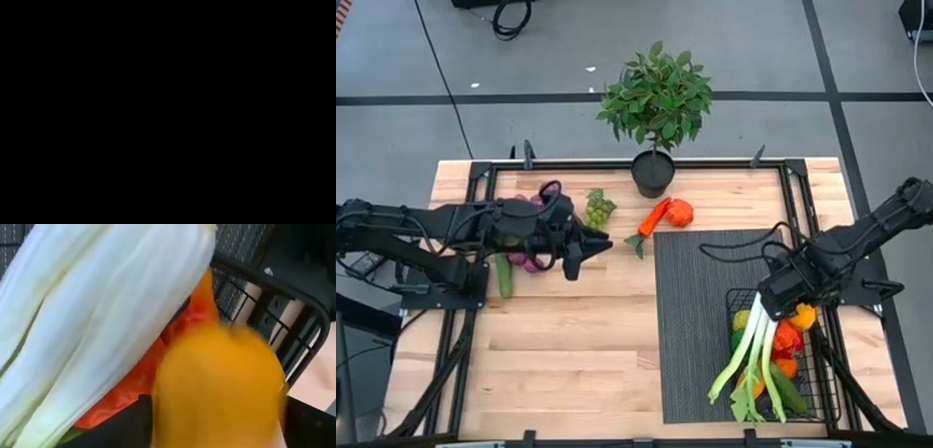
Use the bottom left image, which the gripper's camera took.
Compute the distance from the fingertips to the leek @ 84,323. Answer in a sentence.
It's 63 mm.
does the round orange citrus @ 217,406 fall within 20 mm of gripper tips
Reply YES or NO.
YES
